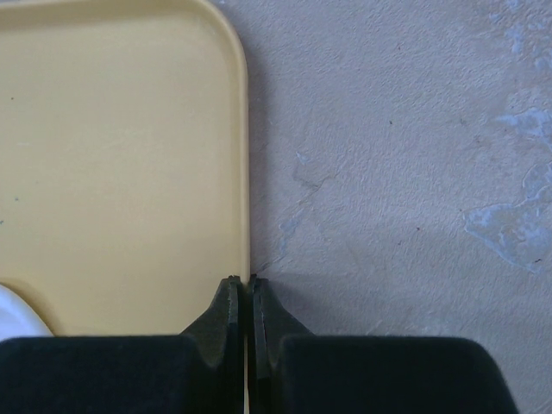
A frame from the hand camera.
the point at [390, 169] distance from lens (inches) = 6
the point at [113, 205] distance from lens (inches) = 6
the point at [437, 290] distance from lens (inches) = 6
the point at [523, 266] distance from lens (inches) = 6
the point at [40, 283] distance from lens (inches) = 7
the point at [469, 254] distance from lens (inches) = 6
the point at [458, 86] depth estimate (inches) = 5
